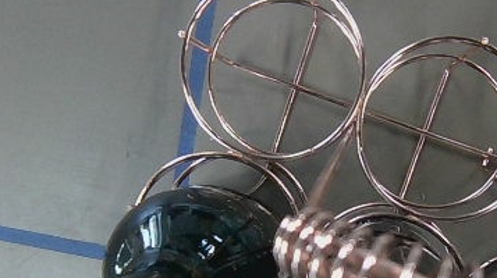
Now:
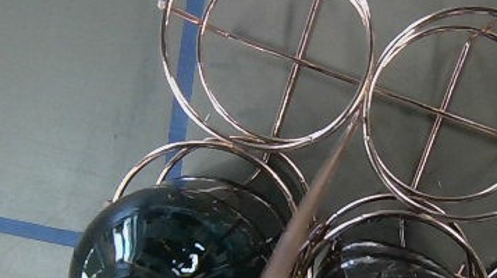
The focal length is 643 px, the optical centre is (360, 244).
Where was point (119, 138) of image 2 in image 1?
[131, 156]
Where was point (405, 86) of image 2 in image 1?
[392, 109]
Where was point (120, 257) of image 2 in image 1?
[148, 247]
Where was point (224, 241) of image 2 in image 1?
[239, 234]
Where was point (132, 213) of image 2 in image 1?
[156, 211]
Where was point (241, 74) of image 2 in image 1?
[244, 98]
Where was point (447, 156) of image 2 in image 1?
[430, 171]
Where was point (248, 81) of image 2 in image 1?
[250, 104]
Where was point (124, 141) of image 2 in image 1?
[136, 158]
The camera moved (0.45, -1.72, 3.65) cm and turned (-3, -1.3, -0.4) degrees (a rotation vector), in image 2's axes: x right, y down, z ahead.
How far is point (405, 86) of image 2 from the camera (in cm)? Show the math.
In image 1: (392, 109)
Lens distortion: small
With the camera's turn undone = (392, 109) rotated by (3, 1.3, 0.4) degrees = (408, 73)
Shift in y = 73 - 86 = -13 px
Pixels from centre = 73 - 244 = -171 px
Depth = (focal length × move down - pixels from centre × move ahead) / shift = (643 × (-1.72) - (-171) × 3.65) / (-13) = (-1105.96 - (-624.15)) / (-13) = -481.81 / (-13) = 37.1 cm
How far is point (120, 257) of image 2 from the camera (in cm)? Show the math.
In image 1: (148, 247)
Lens distortion: small
With the camera's turn undone = (148, 247) rotated by (3, 1.3, 0.4) degrees = (164, 212)
Shift in y = 212 - 257 = -45 px
Pixels from centre = 212 - 244 = -32 px
Depth = (focal length × move down - pixels from centre × move ahead) / shift = (643 × (-1.72) - (-32) × 3.65) / (-45) = (-1105.96 - (-116.8)) / (-45) = -989.16 / (-45) = 22.0 cm
